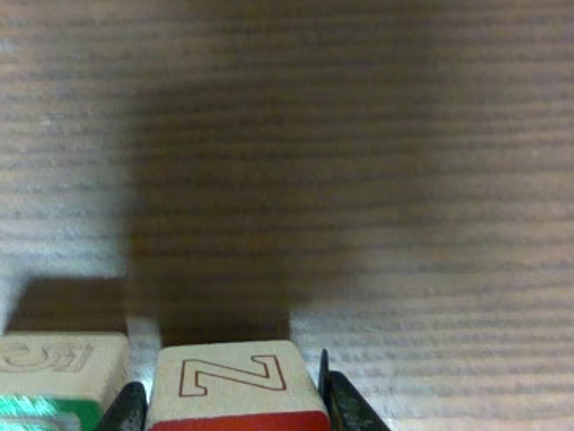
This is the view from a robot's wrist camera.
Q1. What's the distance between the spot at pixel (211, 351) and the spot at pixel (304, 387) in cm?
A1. Approximately 2.3cm

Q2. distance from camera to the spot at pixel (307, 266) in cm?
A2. Approximately 11.6cm

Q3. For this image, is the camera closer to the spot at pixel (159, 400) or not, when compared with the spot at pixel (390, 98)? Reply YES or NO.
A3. YES

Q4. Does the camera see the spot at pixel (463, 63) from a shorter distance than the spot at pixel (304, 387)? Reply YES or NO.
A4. NO

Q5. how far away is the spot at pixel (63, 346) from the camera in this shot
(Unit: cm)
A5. Approximately 10.3cm

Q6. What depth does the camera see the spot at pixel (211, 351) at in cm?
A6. Approximately 10.3cm

